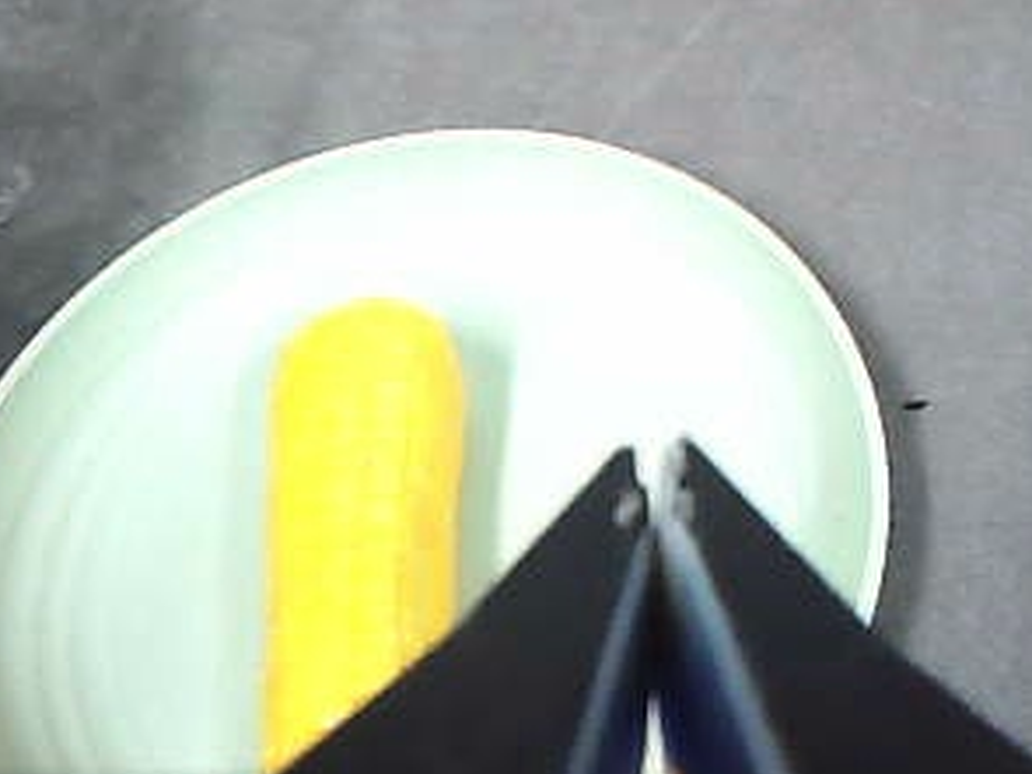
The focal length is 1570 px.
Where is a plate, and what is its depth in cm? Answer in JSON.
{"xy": [617, 306], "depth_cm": 37.6}
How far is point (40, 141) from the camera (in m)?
0.442
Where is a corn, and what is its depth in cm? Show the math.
Pixel: (369, 397)
Edges: (270, 534), (455, 540)
Span in the image = sqrt((455 - 270)**2 + (540 - 534)**2) = 185 px
Actual span ~ 3.7 cm
Distance from the camera = focal length * actual span / span in the image = 1570 * 3.7 / 185 = 31.4 cm
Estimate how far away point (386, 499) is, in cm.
31.1
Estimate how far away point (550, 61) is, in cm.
44.4
